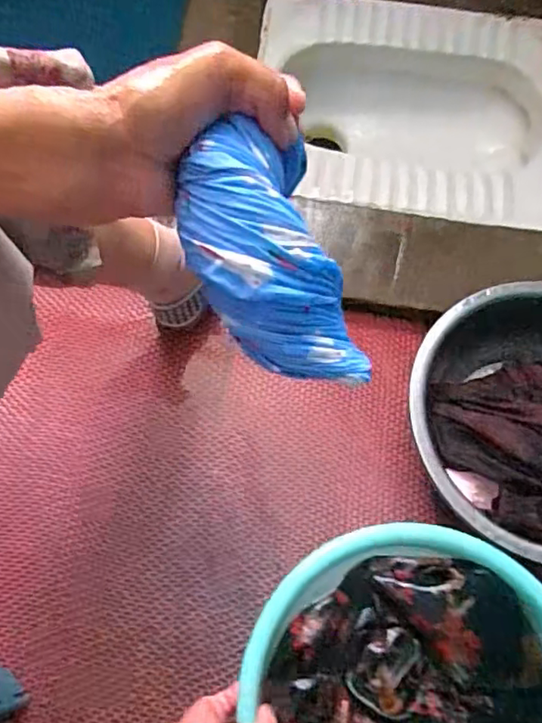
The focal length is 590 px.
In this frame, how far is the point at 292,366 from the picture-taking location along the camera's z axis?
308 mm

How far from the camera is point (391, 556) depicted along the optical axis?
591mm

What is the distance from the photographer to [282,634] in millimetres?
559

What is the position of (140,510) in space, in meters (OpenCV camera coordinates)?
(-0.166, 0.185, 0.728)

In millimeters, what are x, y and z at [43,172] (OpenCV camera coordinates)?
(-107, -89, 267)

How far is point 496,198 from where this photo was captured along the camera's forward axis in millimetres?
816

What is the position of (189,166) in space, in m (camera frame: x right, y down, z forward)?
(-0.040, -0.093, 0.276)

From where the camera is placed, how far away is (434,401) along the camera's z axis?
2.330ft

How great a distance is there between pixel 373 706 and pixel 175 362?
0.449 metres

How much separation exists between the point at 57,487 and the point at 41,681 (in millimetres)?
214

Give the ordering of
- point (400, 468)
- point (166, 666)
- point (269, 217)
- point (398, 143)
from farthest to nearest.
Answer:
point (398, 143) → point (400, 468) → point (166, 666) → point (269, 217)

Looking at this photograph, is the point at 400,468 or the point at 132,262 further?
the point at 400,468

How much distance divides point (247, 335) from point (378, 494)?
1.617ft

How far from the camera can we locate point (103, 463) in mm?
745

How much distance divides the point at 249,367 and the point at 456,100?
20.89 inches

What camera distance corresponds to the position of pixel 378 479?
0.742 m

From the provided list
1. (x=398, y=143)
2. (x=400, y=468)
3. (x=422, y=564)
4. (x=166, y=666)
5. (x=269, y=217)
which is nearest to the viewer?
(x=269, y=217)

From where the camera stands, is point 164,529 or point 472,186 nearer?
point 164,529

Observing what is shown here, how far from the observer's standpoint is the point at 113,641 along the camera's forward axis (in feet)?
2.194

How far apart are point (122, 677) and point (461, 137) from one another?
900 mm

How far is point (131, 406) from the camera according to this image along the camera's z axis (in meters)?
0.766

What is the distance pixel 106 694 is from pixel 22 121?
61.6 centimetres
